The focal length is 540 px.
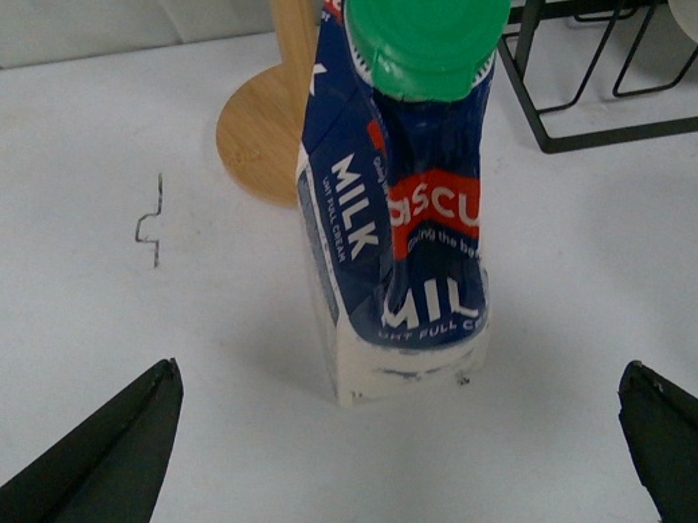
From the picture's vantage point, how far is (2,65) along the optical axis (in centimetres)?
39.9

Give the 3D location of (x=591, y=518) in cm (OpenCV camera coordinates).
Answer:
(10.2, 10.8, 22.7)

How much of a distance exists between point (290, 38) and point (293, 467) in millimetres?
210

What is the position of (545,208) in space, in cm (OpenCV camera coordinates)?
(11.3, -3.1, 30.9)

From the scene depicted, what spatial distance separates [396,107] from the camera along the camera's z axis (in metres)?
0.10

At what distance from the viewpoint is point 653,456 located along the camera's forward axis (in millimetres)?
91

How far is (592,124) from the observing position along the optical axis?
334mm

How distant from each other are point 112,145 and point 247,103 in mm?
99

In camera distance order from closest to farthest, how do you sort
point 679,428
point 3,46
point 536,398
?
point 679,428
point 536,398
point 3,46

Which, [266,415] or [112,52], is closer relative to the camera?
[266,415]

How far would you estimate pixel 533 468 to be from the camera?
0.782 ft

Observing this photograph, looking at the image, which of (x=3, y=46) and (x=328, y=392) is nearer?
(x=328, y=392)

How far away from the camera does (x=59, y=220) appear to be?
33.0 centimetres

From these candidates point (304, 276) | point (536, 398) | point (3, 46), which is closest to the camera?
point (536, 398)

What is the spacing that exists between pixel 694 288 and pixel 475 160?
0.23 metres

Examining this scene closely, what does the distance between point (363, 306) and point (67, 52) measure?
1.205 ft

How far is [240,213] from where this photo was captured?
1.058 ft

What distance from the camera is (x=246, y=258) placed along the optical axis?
0.31m

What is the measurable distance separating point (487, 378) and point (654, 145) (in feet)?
0.62

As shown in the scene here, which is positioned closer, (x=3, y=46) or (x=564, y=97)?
(x=564, y=97)

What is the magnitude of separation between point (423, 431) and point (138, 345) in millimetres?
153

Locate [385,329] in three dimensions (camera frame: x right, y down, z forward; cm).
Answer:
(1.0, 1.8, 14.1)

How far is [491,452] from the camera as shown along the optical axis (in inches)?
9.58
